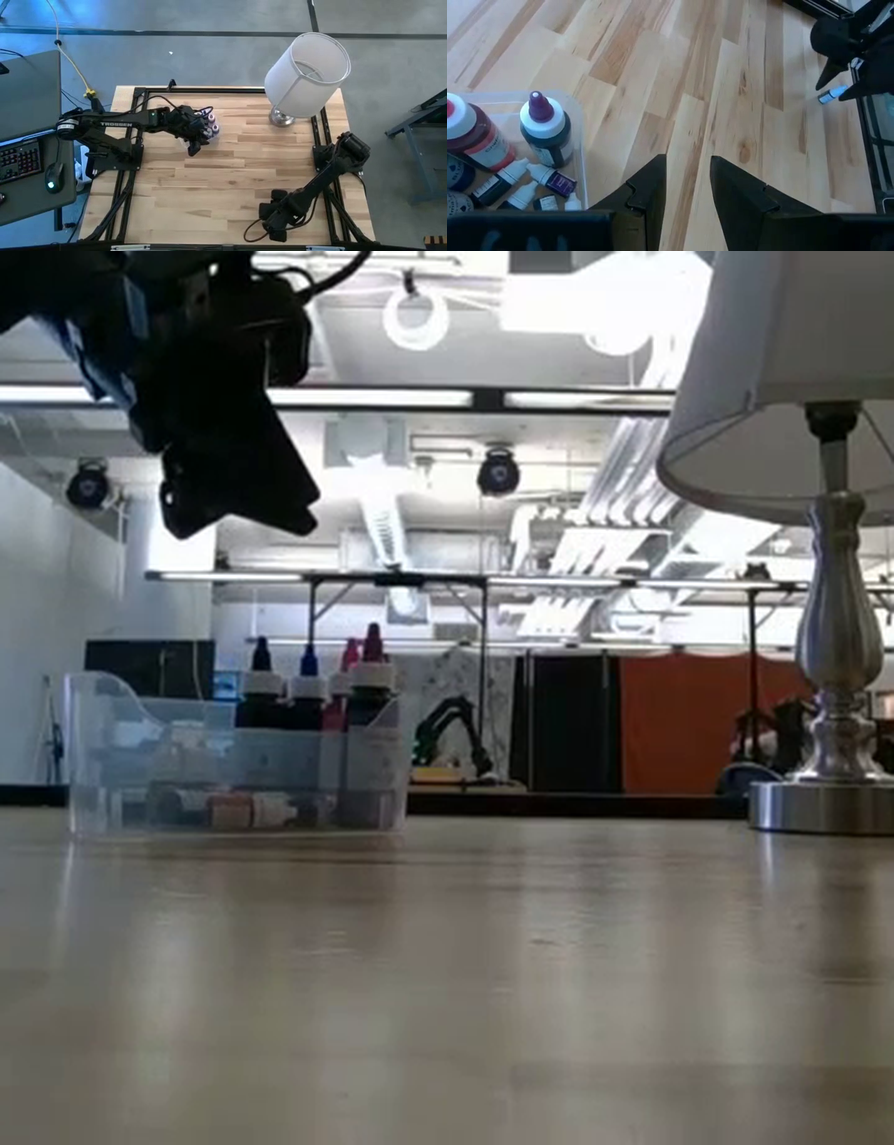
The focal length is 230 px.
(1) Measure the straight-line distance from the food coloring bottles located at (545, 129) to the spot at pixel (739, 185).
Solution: 13.9 centimetres.
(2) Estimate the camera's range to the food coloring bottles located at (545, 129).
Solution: 15.7 centimetres.
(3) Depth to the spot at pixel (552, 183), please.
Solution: 21.6 centimetres.
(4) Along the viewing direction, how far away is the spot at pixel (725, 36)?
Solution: 41.4 centimetres.
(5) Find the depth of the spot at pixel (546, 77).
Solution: 27.3 centimetres.
